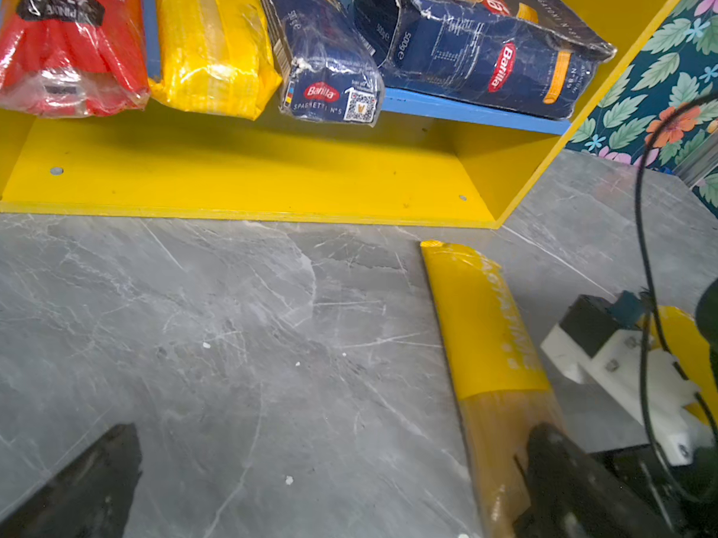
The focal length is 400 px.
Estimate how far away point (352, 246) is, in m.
0.40
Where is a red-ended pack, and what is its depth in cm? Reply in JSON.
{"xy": [68, 52], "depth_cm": 19.0}
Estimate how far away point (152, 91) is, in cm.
21.2
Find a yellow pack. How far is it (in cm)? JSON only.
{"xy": [218, 73], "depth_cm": 21.9}
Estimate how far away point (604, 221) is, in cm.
57.2
